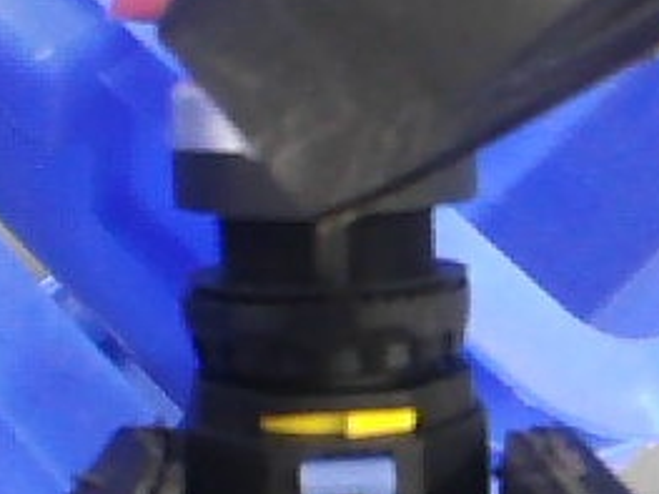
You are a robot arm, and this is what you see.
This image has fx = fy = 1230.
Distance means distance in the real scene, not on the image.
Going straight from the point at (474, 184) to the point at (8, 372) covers 0.09 meters.
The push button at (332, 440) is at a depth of 0.11 meters.
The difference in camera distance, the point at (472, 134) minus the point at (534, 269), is -0.31 meters.
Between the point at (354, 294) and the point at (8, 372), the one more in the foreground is the point at (354, 294).
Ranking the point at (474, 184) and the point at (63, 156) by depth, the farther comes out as the point at (63, 156).
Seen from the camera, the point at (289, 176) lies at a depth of 0.11 meters.
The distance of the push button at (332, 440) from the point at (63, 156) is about 0.15 meters.
